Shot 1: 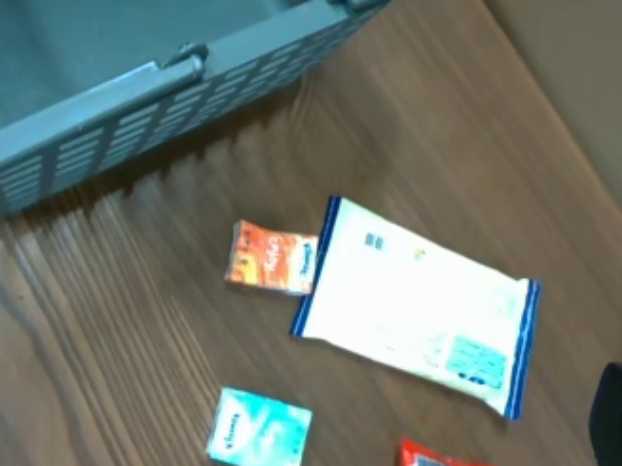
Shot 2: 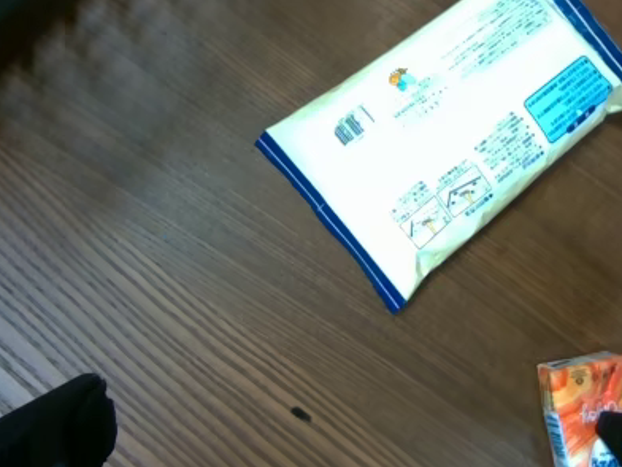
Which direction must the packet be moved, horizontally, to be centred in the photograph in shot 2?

left

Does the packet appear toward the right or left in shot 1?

right

